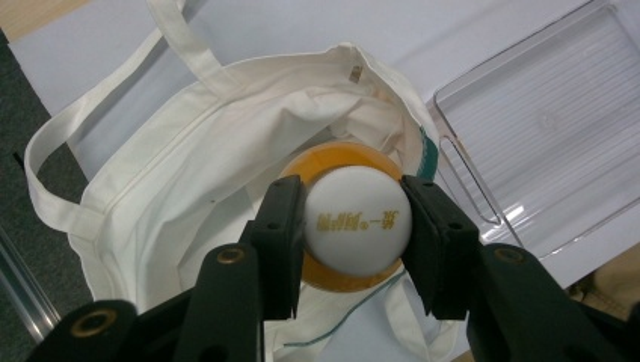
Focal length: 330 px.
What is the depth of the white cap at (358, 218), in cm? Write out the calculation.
Actual size ≈ 3.1 cm
Edge pixels: (358, 166), (358, 275)
Apparent size = 275 - 166 = 109 px
Depth = focal length * actual size / apparent size = 330 * 3.1 / 109 = 9.4 cm
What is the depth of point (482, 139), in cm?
33.3
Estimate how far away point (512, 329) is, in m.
0.054
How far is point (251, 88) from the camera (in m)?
0.288
